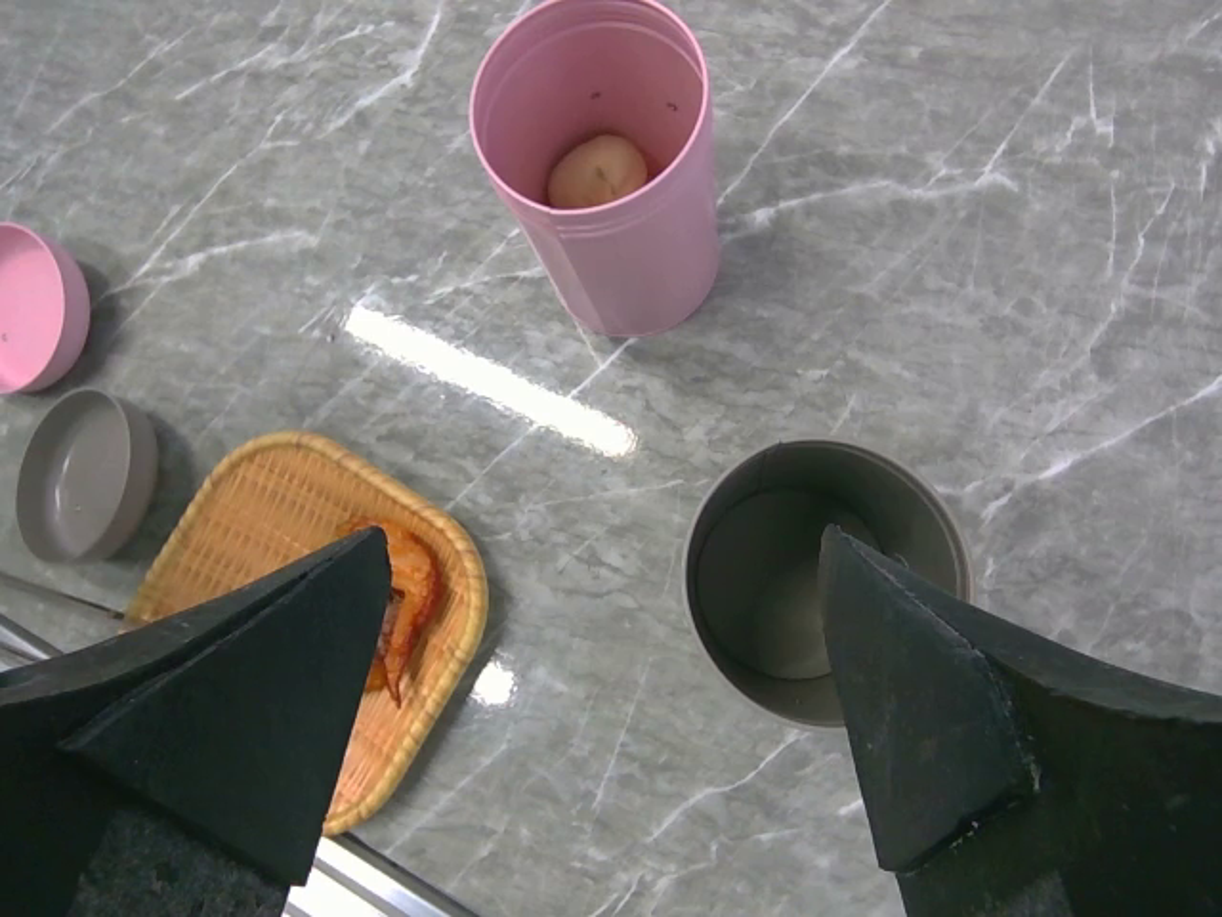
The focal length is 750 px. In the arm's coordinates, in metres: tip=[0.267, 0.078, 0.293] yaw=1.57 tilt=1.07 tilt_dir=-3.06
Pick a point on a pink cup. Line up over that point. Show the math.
Pink cup: pixel (621, 249)
Spot straight below the gripper: (694, 582)
Gap right in the image ≈ -0.023 m
Gap up in the image ≈ 0.145 m
Image right, in the arm's axes = (cos(yaw), sin(yaw)) = (cos(1.57), sin(1.57)) = (0.001, 1.000)
Image up, in the arm's axes = (-sin(yaw), cos(yaw)) = (-1.000, 0.001)
Move = gap right × image right + gap up × image up = -0.023 × (0.001, 1.000) + 0.145 × (-1.000, 0.001) = (-0.145, -0.023) m
Goal = tip + move = (0.267, 0.078) + (-0.145, -0.023) = (0.122, 0.055) m
Length of the move = √((-0.145)² + (-0.023)²) = 0.147 m
Lined up before moving (within 0.02 m)? 0.147 ≥ 0.02, so no
